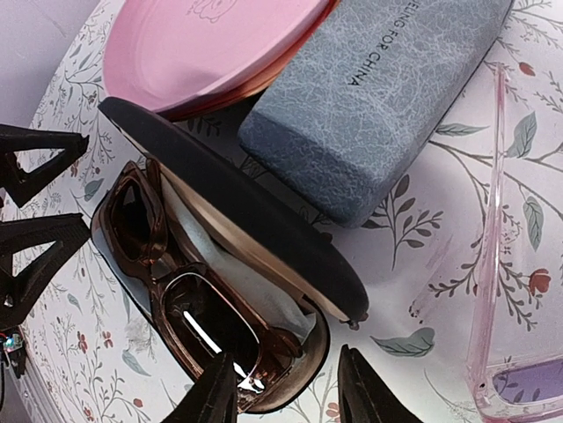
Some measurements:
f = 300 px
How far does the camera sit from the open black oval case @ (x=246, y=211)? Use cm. About 8.0 cm.
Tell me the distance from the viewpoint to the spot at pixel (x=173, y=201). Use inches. About 5.4 in.
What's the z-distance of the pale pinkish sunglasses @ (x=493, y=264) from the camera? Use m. About 0.106 m.
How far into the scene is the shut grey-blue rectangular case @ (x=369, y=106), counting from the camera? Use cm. About 10.3 cm.
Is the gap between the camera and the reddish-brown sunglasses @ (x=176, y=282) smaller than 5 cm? No.
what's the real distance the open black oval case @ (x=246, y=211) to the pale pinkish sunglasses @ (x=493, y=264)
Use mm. About 106 mm.
